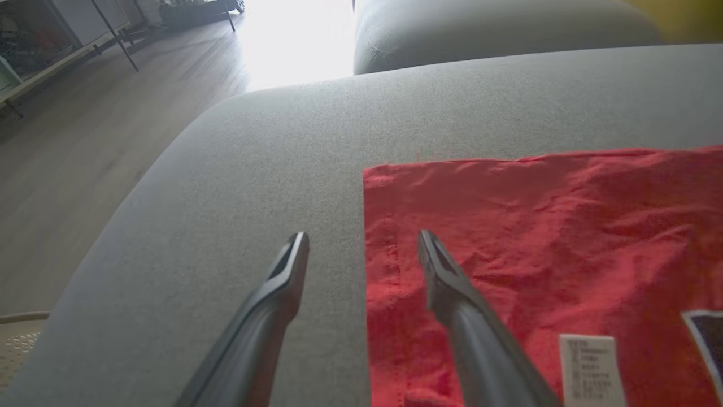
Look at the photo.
[request] How far into the scene is the spot at (x=516, y=246), counting from the camera?
a) 44.0 centimetres b) 25.2 centimetres c) 77.0 centimetres d) 14.4 centimetres
[reply] d
[request] Camera distance of the spot at (x=536, y=330)?
a) 43.5 centimetres b) 22.8 centimetres c) 12.0 centimetres d) 6.3 centimetres
[reply] c
[request] Which would the camera see as farther away: the spot at (x=390, y=96) or the spot at (x=610, y=292)?
a) the spot at (x=390, y=96) b) the spot at (x=610, y=292)
[reply] a
[request] Do you think the spot at (x=197, y=291) or the spot at (x=250, y=176) is closer to the camera?
a) the spot at (x=250, y=176) b) the spot at (x=197, y=291)
[reply] b
[request] The spot at (x=187, y=145): more than 45 centimetres from the lens or not?
a) No b) Yes
[reply] a
